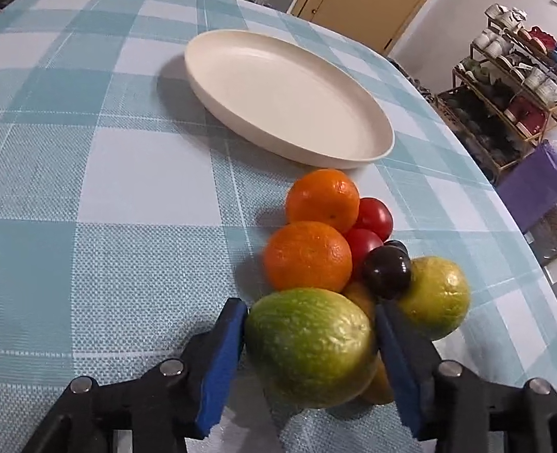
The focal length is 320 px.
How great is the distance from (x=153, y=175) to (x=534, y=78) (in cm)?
198.9

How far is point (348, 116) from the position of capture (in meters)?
0.334

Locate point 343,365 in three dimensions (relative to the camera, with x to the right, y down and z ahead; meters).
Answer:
(0.021, 0.046, 0.096)

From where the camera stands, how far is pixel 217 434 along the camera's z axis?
11.5cm

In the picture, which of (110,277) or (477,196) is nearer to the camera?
(110,277)

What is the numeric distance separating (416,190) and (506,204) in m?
1.611

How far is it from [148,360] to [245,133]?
0.159m

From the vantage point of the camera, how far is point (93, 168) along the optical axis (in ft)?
0.561

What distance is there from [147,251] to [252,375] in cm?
8.2

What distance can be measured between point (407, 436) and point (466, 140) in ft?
6.814

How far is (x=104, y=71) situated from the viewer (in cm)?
22.9

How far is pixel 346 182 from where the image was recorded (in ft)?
0.614

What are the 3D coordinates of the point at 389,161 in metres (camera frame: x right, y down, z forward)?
(0.123, -0.073, 0.335)

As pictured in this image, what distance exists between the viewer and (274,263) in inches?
6.15

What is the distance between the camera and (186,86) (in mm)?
260

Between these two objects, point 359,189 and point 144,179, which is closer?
point 144,179

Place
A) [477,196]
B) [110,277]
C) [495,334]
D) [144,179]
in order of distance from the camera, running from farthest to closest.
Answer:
[477,196], [495,334], [144,179], [110,277]

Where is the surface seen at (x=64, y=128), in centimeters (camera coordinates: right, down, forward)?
(-15.2, -6.7, 17.7)

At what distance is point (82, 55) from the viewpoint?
230mm

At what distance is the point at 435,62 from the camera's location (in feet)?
7.131

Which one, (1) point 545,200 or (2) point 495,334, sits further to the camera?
(1) point 545,200

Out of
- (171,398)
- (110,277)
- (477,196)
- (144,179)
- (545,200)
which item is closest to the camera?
(171,398)

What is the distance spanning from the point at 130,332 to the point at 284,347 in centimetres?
7.7
